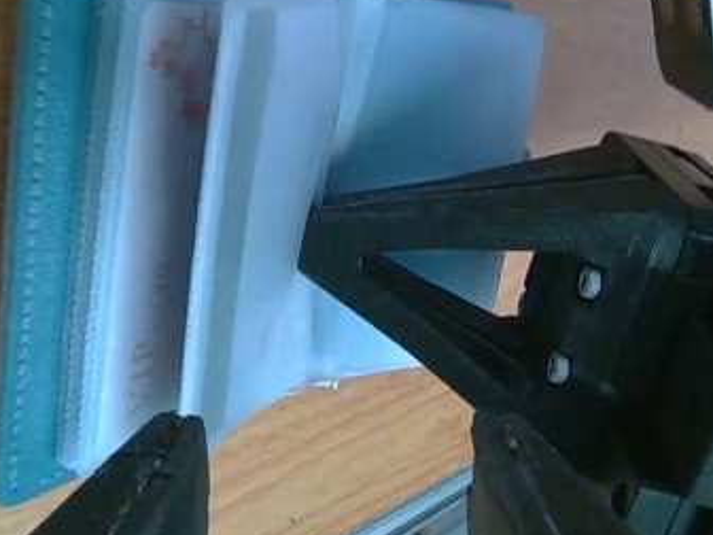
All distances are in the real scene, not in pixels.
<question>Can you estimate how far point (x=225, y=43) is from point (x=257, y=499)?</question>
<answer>12.8 centimeters.</answer>
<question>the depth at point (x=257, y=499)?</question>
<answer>22.4 centimeters.</answer>
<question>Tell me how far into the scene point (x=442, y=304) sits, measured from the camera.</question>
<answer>19.9 centimeters.</answer>
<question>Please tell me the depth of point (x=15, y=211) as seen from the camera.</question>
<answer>13.9 centimeters.</answer>
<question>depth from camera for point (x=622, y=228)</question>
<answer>16.4 centimeters.</answer>
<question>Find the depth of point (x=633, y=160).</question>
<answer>19.2 centimeters.</answer>
